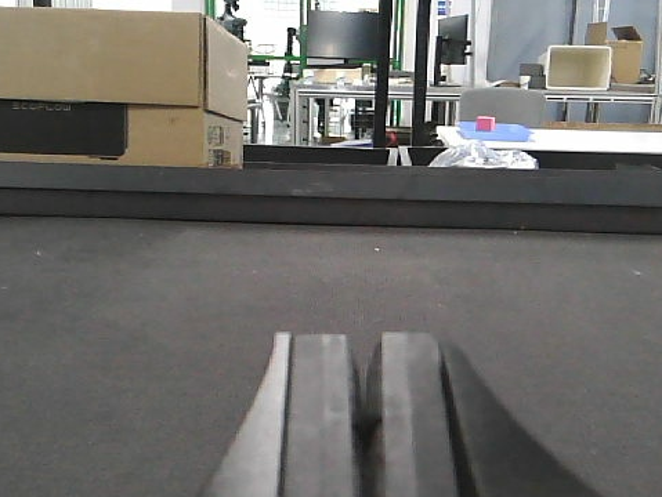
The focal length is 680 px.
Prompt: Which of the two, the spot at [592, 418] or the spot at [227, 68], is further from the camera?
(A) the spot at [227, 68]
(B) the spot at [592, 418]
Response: A

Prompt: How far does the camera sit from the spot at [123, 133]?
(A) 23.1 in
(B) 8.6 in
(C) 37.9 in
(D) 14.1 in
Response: C

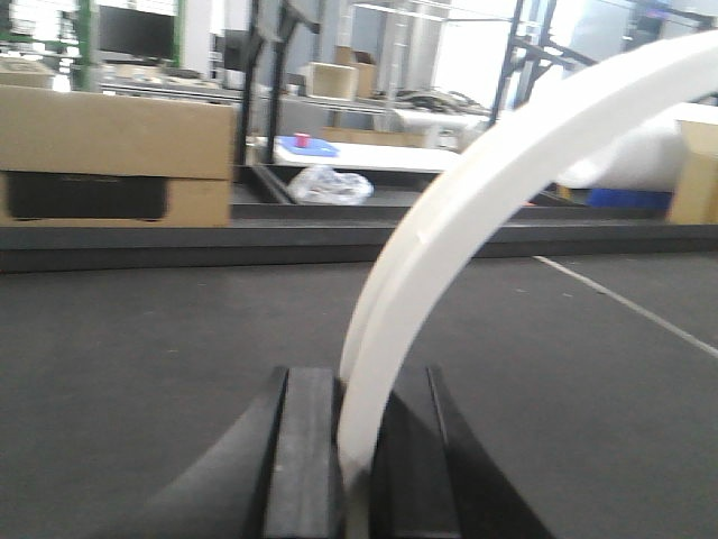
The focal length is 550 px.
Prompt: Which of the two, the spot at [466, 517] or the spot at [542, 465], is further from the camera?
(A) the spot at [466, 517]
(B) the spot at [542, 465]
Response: B

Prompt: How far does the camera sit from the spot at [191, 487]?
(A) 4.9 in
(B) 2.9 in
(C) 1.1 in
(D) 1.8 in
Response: B

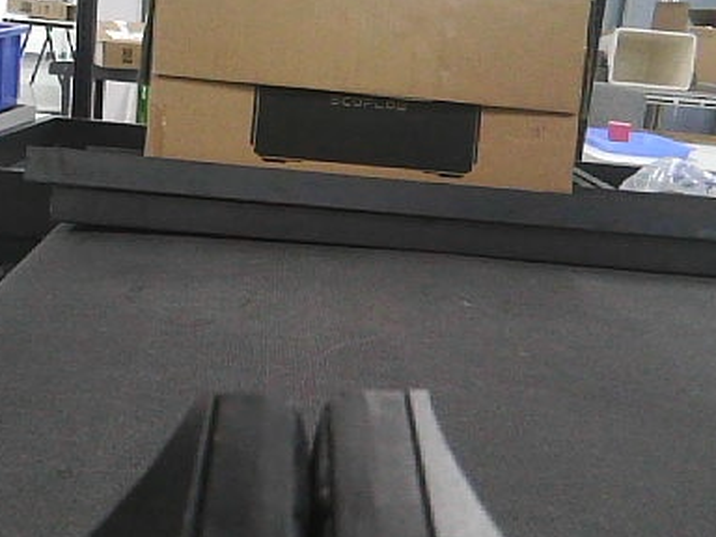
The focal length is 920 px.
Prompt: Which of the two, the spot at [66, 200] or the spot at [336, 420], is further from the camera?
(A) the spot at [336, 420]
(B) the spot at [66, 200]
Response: B

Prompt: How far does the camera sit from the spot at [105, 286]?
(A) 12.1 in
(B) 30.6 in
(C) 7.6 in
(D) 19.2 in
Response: B

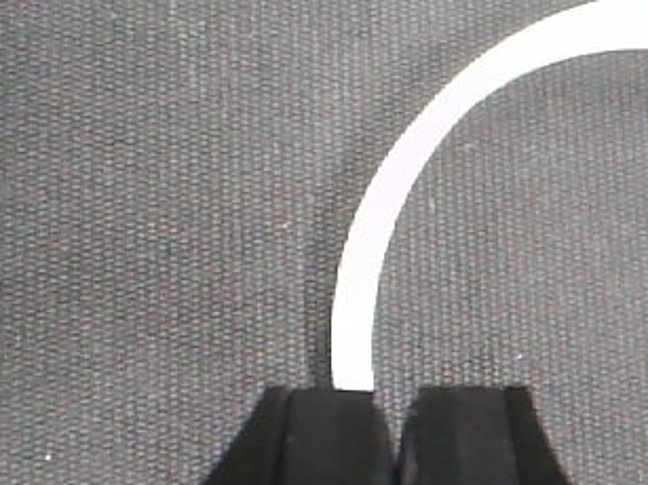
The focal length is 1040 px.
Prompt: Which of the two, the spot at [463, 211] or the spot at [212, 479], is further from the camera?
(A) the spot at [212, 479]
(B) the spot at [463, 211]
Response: B

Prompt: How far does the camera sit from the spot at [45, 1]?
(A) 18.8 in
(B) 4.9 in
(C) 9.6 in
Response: C

